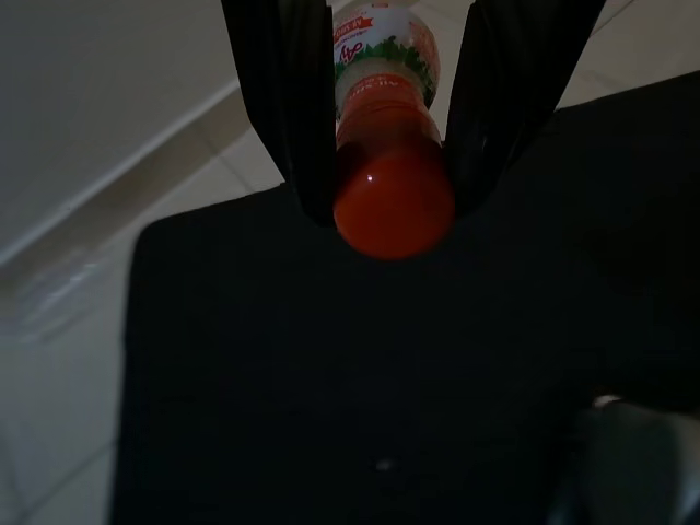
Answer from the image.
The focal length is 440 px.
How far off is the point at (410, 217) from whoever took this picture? 84 millimetres
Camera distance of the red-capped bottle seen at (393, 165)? 82 millimetres
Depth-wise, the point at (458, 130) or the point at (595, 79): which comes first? The point at (458, 130)
